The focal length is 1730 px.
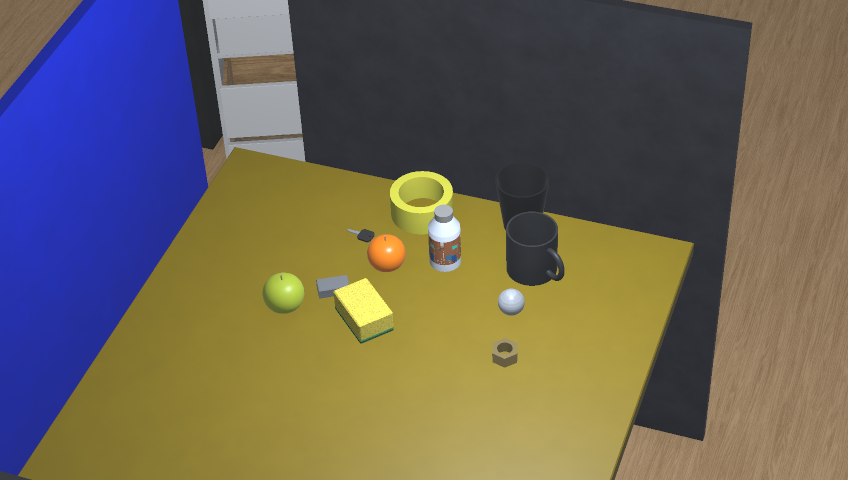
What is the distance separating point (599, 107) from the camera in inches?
123.17

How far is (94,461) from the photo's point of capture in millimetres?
2571

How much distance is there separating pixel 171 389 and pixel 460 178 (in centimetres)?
90.4

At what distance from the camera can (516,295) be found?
8.968ft

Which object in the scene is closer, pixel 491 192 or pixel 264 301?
pixel 264 301

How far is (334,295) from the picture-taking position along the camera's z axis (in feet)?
9.049

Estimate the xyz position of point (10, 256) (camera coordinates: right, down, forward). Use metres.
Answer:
(-0.608, 0.024, 2.552)

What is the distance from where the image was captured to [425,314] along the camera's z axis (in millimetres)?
2767

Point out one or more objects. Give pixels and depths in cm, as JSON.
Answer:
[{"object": "block", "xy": [330, 285], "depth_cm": 279.7}]

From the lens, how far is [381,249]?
110.32 inches

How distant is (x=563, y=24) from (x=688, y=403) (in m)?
0.945

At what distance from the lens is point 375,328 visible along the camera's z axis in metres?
2.718

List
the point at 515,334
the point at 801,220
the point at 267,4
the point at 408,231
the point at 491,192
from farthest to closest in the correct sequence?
the point at 801,220
the point at 267,4
the point at 491,192
the point at 408,231
the point at 515,334

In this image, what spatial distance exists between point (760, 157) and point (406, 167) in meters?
1.242

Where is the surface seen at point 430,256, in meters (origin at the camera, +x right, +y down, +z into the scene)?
(0.011, 0.027, 2.834)

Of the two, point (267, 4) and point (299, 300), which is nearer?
point (299, 300)

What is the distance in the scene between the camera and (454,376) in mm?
2668

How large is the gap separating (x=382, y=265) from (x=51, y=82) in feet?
1.992
